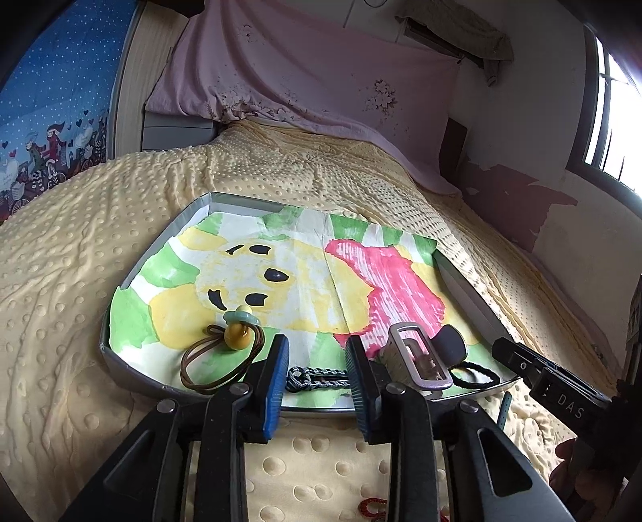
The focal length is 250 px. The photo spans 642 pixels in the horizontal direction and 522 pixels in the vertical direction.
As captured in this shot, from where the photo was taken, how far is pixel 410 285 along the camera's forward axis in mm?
301

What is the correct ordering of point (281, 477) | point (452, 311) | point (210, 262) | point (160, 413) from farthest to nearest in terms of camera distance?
1. point (452, 311)
2. point (210, 262)
3. point (281, 477)
4. point (160, 413)

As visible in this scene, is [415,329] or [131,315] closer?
[131,315]

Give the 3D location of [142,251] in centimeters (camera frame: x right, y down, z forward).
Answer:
(-17.0, -2.8, 19.5)

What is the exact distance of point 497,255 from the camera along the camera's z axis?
0.757 meters

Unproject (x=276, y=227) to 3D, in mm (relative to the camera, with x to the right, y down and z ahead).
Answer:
(-50, -65, 300)

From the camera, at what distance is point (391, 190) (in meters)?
0.703

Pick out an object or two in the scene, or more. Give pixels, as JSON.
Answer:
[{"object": "window", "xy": [610, 109]}, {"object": "yellow dotted blanket", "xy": [281, 161]}]

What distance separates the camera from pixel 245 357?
149 mm

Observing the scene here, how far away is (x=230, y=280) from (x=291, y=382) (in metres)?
0.107

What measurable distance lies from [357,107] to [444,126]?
1.977ft

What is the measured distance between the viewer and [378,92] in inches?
44.37

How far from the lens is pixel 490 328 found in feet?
0.790

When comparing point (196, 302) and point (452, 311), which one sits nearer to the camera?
point (196, 302)

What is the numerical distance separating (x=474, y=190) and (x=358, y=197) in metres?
1.215

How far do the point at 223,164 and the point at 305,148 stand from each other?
1.707 ft

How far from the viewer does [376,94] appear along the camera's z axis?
113.6cm

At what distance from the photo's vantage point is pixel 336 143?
970 millimetres
